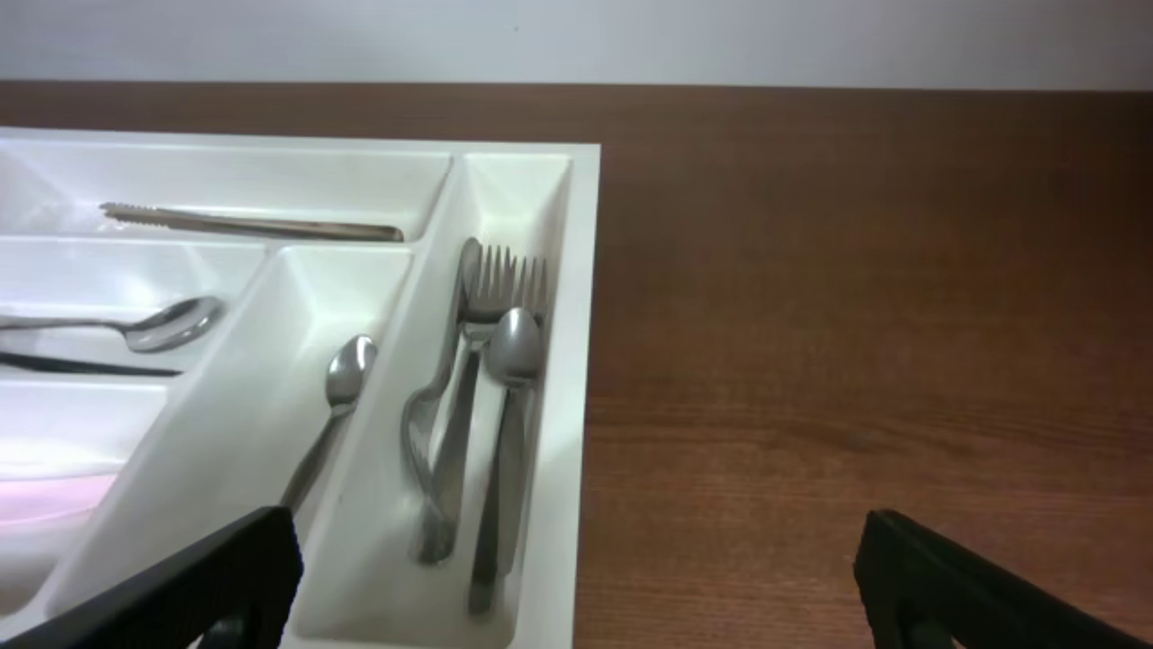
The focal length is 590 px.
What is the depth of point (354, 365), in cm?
30.4
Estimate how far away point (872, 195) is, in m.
0.442
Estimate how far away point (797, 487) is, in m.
0.272
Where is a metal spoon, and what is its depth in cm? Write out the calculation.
Position in the image: (514, 350)
Endpoints: (499, 576), (517, 309)
Span in the image = sqrt((517 - 499)^2 + (576 - 309)^2) = 268 px
Physical span: about 13.4 cm
Distance = focal length * physical span / span in the image = 590 * 13.4 / 268 = 29.5 cm
